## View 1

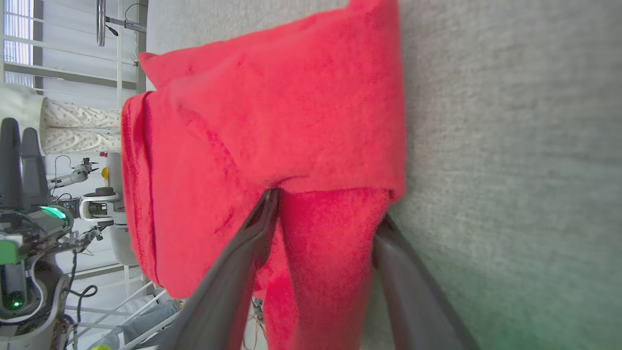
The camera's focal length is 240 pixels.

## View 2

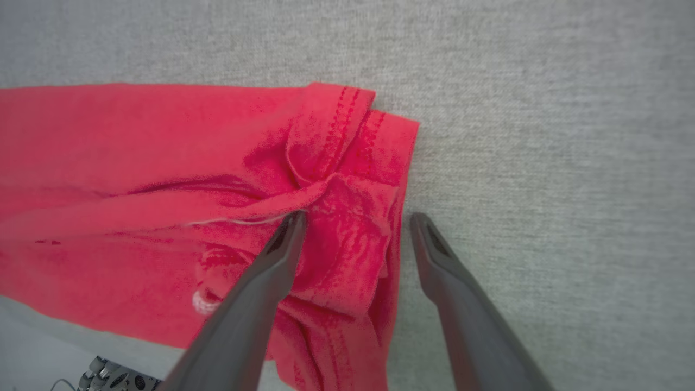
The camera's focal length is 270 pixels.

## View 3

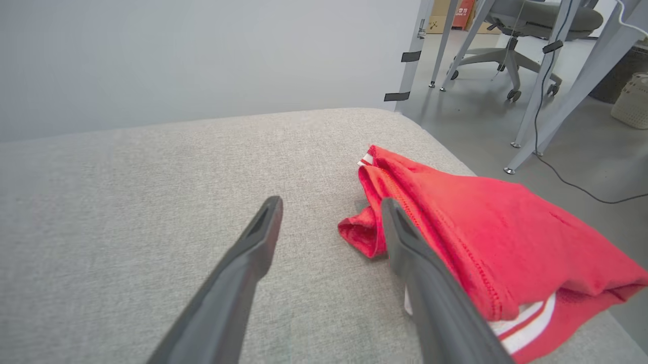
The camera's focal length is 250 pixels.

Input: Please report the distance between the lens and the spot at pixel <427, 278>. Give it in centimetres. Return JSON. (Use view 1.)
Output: {"answer_cm": 6.6}
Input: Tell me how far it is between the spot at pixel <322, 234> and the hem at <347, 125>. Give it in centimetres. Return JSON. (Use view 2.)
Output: {"answer_cm": 4.2}
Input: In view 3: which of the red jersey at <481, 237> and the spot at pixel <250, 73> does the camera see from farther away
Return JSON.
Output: {"answer": "spot at pixel <250, 73>"}
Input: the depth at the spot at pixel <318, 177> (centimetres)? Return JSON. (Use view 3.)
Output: {"answer_cm": 25.7}
